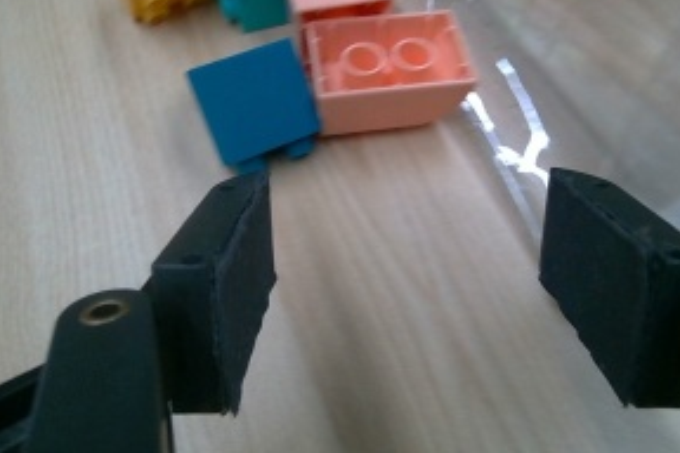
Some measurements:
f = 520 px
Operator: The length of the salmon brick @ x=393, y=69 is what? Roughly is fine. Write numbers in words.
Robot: Fifty millimetres
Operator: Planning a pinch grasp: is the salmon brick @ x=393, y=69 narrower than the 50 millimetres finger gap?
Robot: Yep
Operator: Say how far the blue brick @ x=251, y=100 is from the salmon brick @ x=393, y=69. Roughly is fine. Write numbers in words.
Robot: Forty-four millimetres
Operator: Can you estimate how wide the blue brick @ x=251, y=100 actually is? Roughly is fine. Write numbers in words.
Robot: Thirty millimetres
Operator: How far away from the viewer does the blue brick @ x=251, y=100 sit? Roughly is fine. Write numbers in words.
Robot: One hundred forty-eight millimetres
